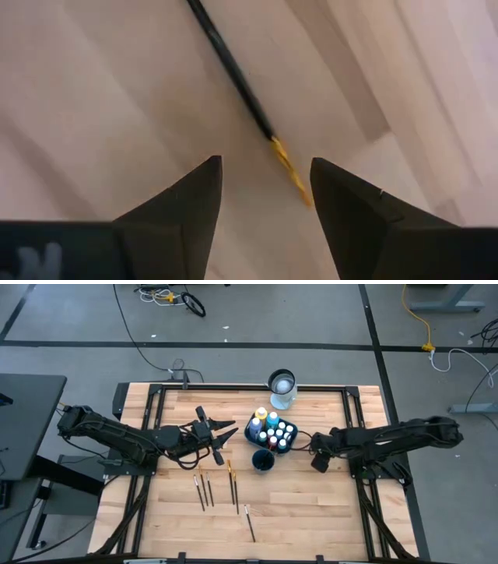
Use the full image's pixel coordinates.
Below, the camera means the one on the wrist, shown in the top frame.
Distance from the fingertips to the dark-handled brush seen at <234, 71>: 5 centimeters.
